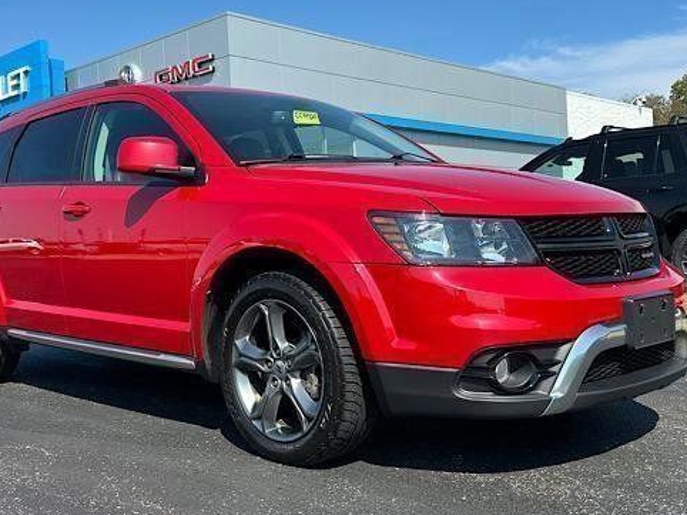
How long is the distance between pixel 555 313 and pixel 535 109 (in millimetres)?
34004

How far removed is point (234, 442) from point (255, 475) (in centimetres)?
52

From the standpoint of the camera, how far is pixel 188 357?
4.09 meters

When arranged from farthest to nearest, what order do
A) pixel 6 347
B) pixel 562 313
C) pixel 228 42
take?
pixel 228 42 → pixel 6 347 → pixel 562 313

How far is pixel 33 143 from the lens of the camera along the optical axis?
543 cm

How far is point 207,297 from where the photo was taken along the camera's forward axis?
394cm

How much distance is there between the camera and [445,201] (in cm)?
332

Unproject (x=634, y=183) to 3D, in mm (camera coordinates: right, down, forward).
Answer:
(2961, -756, 8581)

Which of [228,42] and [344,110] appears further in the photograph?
[228,42]

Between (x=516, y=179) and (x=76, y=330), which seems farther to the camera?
(x=76, y=330)

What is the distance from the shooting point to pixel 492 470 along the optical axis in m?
3.62

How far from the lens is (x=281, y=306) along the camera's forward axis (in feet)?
12.2

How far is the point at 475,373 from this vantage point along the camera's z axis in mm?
3243

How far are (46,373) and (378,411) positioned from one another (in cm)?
358

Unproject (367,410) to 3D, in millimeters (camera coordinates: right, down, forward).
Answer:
(96, 628, 3467)

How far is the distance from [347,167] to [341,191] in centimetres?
41

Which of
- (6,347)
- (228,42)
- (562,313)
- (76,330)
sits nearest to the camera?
(562,313)

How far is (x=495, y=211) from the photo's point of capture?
10.8 ft

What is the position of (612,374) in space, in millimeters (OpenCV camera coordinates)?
(1097, 477, 3468)

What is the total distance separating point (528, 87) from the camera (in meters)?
35.3

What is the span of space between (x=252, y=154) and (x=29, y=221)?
1770 mm

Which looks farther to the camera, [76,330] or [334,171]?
[76,330]

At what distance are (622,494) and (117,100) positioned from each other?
339 cm
